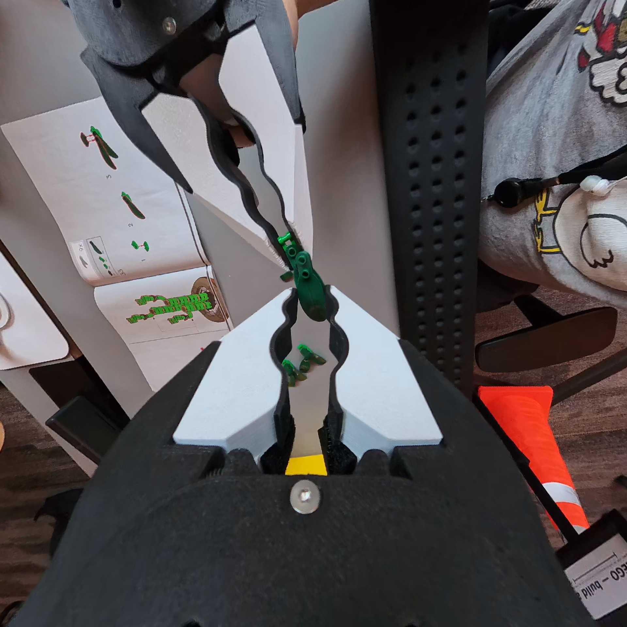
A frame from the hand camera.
Looking at point (213, 295) and point (377, 184), the camera sits closer to point (377, 184).
The actual distance between point (308, 139) and point (25, 325) is close to 49.2 centimeters.
Measured from the camera, point (188, 520) is 4.7 centimeters away.
A string stretched from point (152, 251) to point (377, 184) would measure 29.4 centimeters.
A straight line from point (213, 295) to point (188, 520) would be 34.7 centimeters long.
Between point (25, 325) and point (228, 149), the more distant from the lens is point (25, 325).
